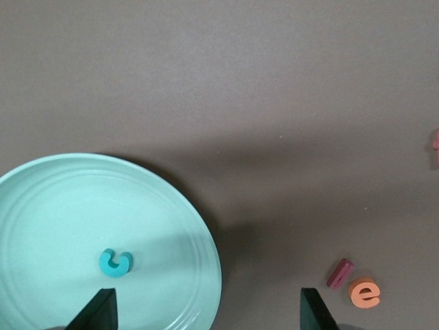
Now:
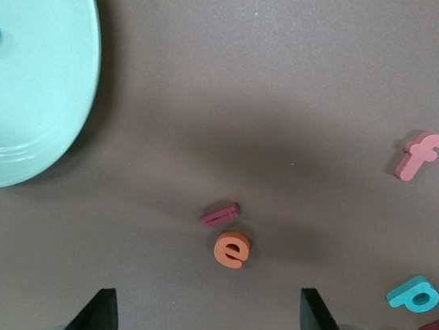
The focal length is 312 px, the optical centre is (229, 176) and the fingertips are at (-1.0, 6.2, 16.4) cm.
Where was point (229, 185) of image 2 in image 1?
[332, 250]
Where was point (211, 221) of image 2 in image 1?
[337, 283]
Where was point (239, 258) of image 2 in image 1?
[374, 296]
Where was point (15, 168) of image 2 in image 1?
out of view
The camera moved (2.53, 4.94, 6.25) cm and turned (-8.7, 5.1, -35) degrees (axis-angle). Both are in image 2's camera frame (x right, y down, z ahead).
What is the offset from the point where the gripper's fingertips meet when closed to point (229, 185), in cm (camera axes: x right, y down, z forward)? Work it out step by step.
Match in image 1: (332, 250)
Lens distortion: small
With the camera's turn undone = (332, 250) rotated by (8.7, -5.1, 35) degrees = (257, 238)
Parallax in y = 238 - 185 = 53 px
Pixels from centre = 238 - 176 = 62 px
Depth = (focal length × move down - pixels from centre × move ahead) / parallax = (312 × 4.94 - 62 × 6.25) / 53 = (1541.28 - 387.5) / 53 = 1153.78 / 53 = 21.8 cm
Right of the camera = (x - centre x) × depth / focal length = (229 - 229) × 21.8 / 312 = 0.0 cm
Down from the camera = (y - centre y) × depth / focal length = (185 - 176) × 21.8 / 312 = 0.6 cm
Offset = (right, down, depth) - fingertips = (0.0, 0.6, 21.8) - (-1.0, 6.2, 16.4) = (1.0, -5.6, 5.4) cm
If I closed now, would that point be between the fingertips? no
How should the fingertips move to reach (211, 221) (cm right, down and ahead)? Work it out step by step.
Match in image 1: (337, 283)
Lens distortion: small
With the camera's turn undone = (337, 283) rotated by (8.7, -5.1, 35) degrees = (242, 265)
Parallax in y = 265 - 221 = 44 px
Pixels from centre = 265 - 176 = 89 px
Depth = (focal length × move down - pixels from centre × move ahead) / parallax = (312 × 4.94 - 89 × 6.25) / 44 = (1541.28 - 556.25) / 44 = 985.03 / 44 = 22.4 cm
Right of the camera = (x - centre x) × depth / focal length = (211 - 229) × 22.4 / 312 = -1.3 cm
Down from the camera = (y - centre y) × depth / focal length = (221 - 176) × 22.4 / 312 = 3.2 cm
Offset = (right, down, depth) - fingertips = (-1.3, 3.2, 22.4) - (-1.0, 6.2, 16.4) = (-0.3, -3.0, 6.0) cm
If I closed now, would that point be between the fingertips? no
